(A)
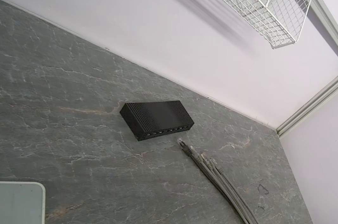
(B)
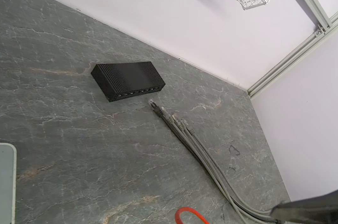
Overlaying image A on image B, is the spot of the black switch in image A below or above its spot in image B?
Below.
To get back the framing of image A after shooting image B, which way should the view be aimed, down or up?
Up.
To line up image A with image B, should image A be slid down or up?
Up.
